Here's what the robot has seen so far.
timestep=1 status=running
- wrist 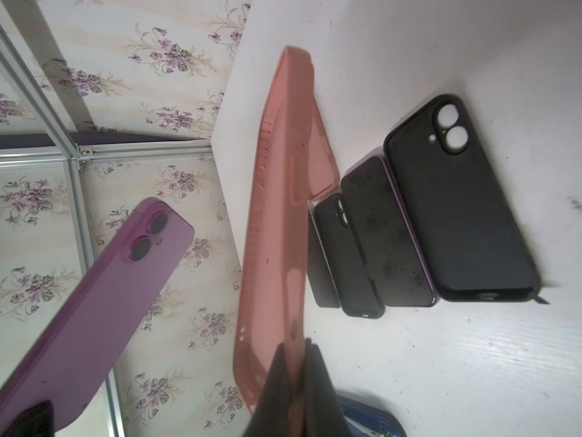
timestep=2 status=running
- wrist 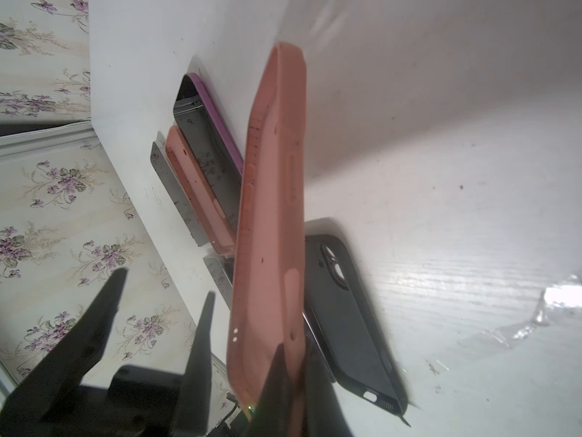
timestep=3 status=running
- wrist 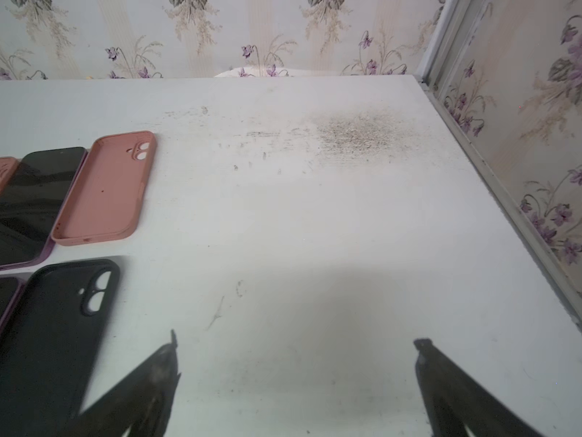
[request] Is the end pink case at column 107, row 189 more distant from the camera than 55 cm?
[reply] No.
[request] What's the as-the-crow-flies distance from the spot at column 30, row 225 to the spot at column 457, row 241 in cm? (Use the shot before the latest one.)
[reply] 89.5
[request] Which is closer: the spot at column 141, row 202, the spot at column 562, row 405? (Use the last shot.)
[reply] spot at column 562, row 405
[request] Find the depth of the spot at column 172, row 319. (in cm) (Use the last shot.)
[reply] 20.1
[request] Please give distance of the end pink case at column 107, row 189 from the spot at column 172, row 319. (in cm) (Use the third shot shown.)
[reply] 17.5
